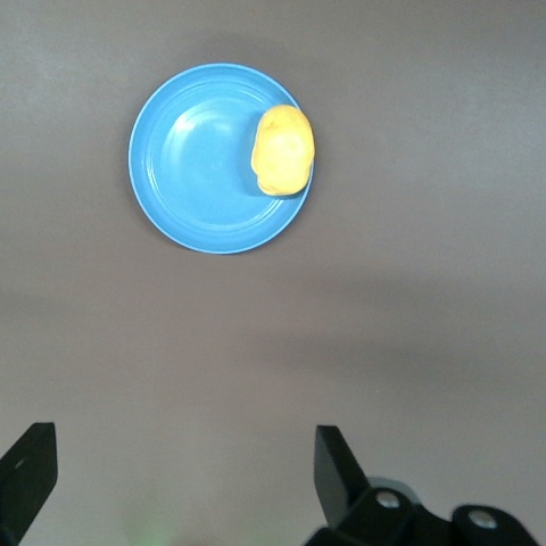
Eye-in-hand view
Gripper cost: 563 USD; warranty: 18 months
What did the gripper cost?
563 USD
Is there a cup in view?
No, there's no cup.
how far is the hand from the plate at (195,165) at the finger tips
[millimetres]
378
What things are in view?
A blue plate, a yellow lump, black gripper fingers
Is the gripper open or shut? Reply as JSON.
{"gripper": "open"}
